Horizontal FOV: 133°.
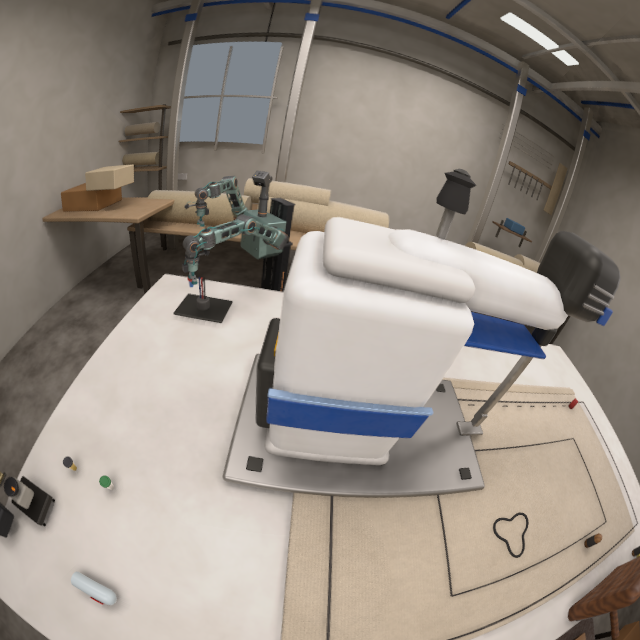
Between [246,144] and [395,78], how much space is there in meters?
2.30

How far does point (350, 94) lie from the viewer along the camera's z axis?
2.81m

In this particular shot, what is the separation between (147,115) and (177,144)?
3.828ft

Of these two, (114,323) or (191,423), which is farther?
(114,323)

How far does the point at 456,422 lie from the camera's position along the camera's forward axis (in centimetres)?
102.5

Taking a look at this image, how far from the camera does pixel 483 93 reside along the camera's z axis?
8.281 ft

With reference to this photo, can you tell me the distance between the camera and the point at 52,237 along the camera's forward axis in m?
1.90

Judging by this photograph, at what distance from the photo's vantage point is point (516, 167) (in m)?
2.89

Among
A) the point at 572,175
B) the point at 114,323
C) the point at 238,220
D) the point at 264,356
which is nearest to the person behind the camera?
the point at 264,356

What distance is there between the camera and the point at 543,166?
118.10 inches

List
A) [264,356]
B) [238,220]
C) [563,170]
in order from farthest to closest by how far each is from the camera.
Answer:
[563,170]
[238,220]
[264,356]

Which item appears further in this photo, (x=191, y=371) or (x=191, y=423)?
(x=191, y=371)

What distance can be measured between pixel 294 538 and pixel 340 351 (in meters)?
0.58

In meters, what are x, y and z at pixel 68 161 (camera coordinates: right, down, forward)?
(-2.778, -1.751, 1.757)

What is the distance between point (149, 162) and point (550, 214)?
6.11m

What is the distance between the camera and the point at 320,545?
60.1 cm

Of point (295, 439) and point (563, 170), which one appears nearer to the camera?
point (295, 439)

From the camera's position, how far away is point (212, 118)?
288.8 cm

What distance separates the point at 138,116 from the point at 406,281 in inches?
179.07

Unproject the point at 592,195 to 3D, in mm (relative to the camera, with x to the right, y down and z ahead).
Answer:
(4428, -2023, 2553)

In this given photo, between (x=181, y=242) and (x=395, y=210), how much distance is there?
3.31 meters

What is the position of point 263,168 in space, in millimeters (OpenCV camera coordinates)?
(-810, -2172, 3484)

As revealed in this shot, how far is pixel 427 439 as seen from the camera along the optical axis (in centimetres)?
94.2
